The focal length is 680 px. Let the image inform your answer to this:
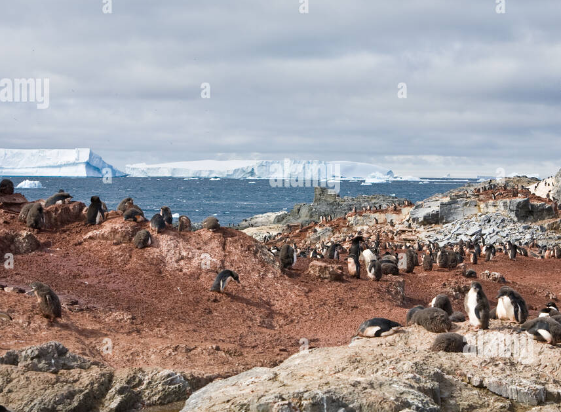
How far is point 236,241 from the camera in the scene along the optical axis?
2233cm

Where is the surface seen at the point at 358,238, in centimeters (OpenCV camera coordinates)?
(333, 140, 2882)

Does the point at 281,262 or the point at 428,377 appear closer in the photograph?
the point at 428,377

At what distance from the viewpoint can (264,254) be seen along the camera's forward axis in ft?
72.9

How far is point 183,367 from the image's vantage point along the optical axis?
46.6 feet

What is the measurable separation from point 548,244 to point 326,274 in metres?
26.7

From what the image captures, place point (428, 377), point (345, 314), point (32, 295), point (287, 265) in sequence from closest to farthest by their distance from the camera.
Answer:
point (428, 377)
point (32, 295)
point (345, 314)
point (287, 265)

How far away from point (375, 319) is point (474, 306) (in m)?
2.48

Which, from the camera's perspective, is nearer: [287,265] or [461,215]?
[287,265]

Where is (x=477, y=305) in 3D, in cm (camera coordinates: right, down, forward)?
(388, 196, 1318)

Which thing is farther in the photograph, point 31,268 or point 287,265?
point 287,265

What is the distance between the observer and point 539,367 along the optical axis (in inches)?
456

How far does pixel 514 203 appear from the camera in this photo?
160ft

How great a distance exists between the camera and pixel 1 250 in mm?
20531

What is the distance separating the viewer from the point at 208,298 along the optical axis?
64.5ft

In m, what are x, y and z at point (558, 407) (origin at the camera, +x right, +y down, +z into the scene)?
(4.29, 3.11, 10.30)

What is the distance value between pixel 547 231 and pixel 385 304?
29488 millimetres

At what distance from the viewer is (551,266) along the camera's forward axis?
3513 cm

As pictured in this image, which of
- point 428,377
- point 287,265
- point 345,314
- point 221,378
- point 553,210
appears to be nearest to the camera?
point 428,377

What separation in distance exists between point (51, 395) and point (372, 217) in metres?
44.7

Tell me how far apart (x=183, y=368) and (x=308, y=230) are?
4019 centimetres

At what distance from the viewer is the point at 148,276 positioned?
66.5ft

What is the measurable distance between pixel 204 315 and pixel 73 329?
391 cm
